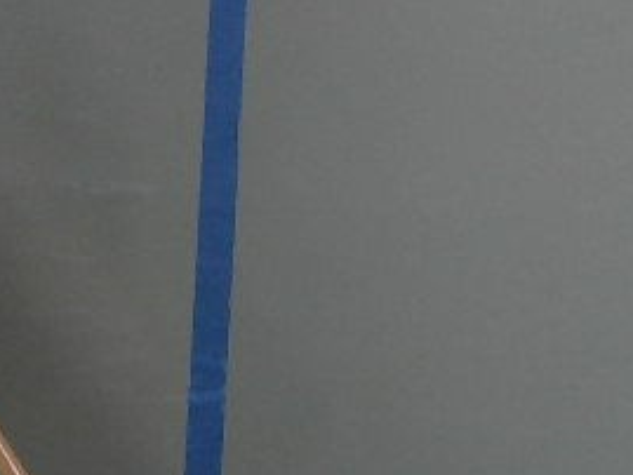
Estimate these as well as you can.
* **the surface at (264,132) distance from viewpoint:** 30.3 centimeters.
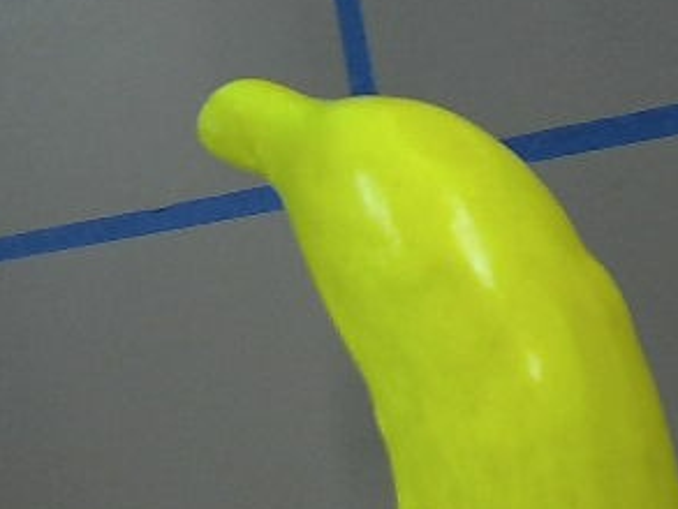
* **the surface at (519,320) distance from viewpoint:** 13.7 centimeters.
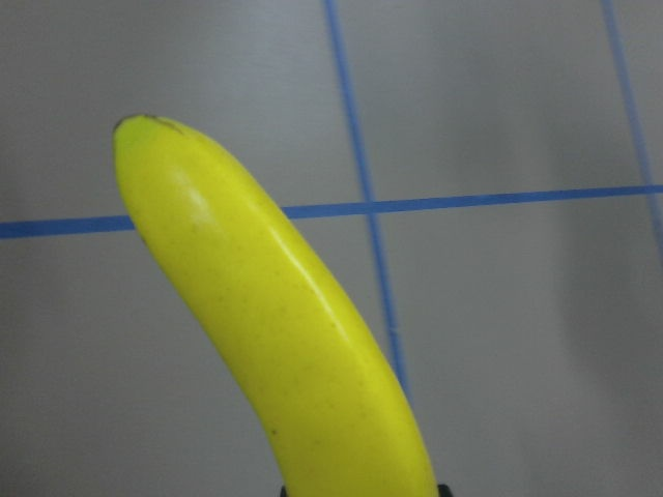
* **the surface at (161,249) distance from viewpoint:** 12.7 centimeters.
